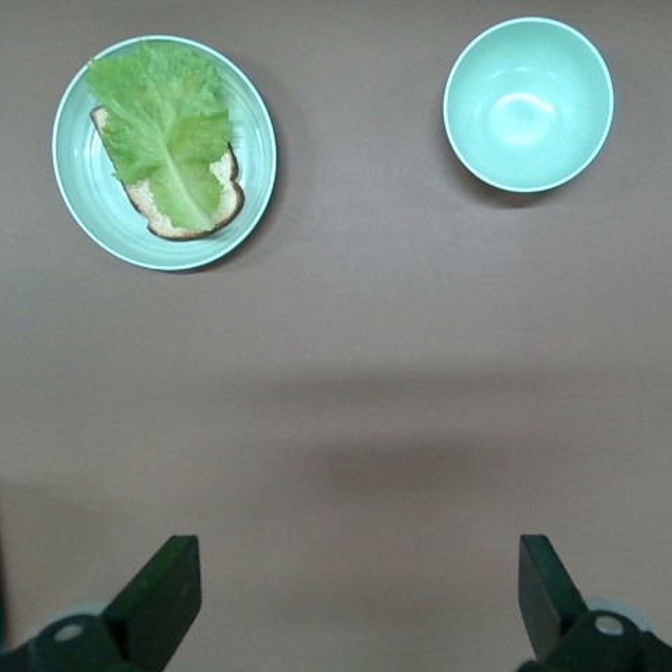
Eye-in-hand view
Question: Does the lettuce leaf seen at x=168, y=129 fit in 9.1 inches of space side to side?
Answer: yep

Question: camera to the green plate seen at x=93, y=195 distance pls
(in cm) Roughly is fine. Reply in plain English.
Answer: The distance from the camera to the green plate seen at x=93, y=195 is 49 centimeters.

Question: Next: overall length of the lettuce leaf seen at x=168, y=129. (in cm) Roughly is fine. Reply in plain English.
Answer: Based on the photo, the length of the lettuce leaf seen at x=168, y=129 is estimated at 17 centimeters.

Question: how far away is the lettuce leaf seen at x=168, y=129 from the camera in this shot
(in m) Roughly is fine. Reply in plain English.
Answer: Seen from the camera, the lettuce leaf seen at x=168, y=129 lies at a depth of 0.46 meters.

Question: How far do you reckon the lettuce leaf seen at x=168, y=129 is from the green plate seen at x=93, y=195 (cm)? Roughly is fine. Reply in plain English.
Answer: The distance separating the lettuce leaf seen at x=168, y=129 and the green plate seen at x=93, y=195 is roughly 10 centimeters.

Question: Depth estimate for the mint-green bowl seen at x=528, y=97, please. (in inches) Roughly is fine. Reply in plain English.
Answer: The camera is separated from the mint-green bowl seen at x=528, y=97 by 18 inches.

